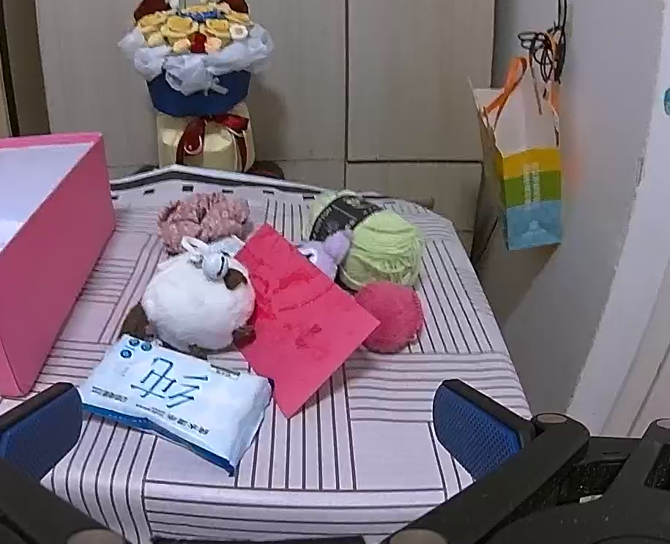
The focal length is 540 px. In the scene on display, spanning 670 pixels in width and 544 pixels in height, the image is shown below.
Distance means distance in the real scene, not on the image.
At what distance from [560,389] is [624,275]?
255 mm

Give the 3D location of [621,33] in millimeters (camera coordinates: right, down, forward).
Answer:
(432, -340, 666)

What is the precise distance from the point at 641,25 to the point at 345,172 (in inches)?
32.28

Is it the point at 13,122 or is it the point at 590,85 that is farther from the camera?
the point at 13,122

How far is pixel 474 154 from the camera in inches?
52.18

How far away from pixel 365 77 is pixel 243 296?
0.930m

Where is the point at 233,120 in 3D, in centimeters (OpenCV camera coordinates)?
(-19.1, -29.4, 101.9)

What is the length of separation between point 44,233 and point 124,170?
35.98 inches

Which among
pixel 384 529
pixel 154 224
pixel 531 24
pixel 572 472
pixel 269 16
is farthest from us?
pixel 269 16

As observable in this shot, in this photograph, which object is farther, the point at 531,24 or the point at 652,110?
the point at 531,24

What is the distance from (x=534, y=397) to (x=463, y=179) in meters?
0.595

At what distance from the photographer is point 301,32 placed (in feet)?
3.718

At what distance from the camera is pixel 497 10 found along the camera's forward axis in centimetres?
120.6

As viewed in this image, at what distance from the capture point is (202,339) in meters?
0.400

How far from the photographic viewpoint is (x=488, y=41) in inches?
46.65

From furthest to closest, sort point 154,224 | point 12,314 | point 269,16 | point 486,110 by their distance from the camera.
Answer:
point 269,16 > point 486,110 > point 154,224 > point 12,314

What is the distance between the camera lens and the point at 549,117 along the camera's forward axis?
0.876 metres

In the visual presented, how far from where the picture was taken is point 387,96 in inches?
48.44

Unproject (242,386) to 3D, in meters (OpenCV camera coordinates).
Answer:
(-0.061, 0.078, 0.360)

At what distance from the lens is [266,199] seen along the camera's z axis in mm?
687

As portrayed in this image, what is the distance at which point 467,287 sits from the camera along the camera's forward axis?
536 mm

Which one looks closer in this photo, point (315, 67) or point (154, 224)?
point (154, 224)

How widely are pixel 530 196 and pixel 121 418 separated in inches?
29.95
